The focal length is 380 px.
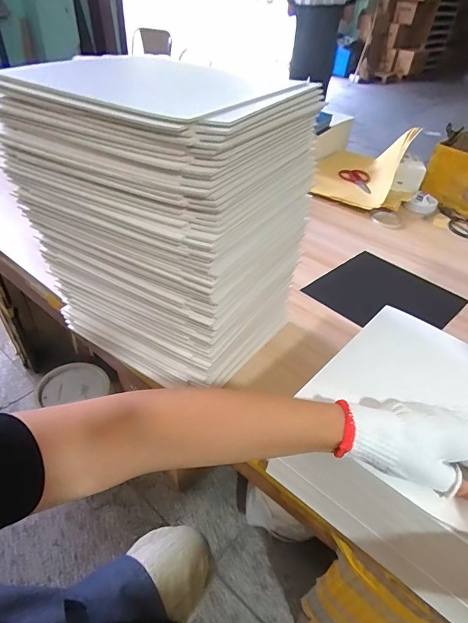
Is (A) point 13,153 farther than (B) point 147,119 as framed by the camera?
Yes

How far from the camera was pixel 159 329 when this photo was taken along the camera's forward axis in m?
0.523

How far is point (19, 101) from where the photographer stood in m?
0.422

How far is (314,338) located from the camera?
688 mm

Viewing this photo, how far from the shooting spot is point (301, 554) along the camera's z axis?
1.052 metres

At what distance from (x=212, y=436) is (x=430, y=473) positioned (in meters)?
0.195

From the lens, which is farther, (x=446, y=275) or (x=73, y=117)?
(x=446, y=275)

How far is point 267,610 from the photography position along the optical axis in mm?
968

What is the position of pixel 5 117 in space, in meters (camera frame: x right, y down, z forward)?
(-0.250, -0.210, 0.437)

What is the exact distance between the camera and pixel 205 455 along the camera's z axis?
333 mm

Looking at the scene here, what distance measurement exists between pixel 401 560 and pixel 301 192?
459mm

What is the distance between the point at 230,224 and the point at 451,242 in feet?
2.676

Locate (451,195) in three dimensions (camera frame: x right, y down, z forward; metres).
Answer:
(0.608, -0.318, 1.088)

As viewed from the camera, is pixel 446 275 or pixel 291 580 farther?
pixel 291 580

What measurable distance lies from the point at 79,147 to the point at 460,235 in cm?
97.3

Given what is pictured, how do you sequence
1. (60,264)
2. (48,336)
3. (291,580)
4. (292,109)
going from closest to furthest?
(292,109) < (60,264) < (291,580) < (48,336)

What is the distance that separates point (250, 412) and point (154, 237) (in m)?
0.205

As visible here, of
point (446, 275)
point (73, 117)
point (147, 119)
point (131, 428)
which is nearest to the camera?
point (131, 428)

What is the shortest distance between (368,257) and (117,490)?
1053 millimetres

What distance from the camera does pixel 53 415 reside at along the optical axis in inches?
11.62

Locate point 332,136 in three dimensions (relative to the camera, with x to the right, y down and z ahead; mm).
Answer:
(321, -566, 1296)

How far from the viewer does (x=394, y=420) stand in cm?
33.3

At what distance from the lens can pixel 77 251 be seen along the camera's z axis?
1.649 feet
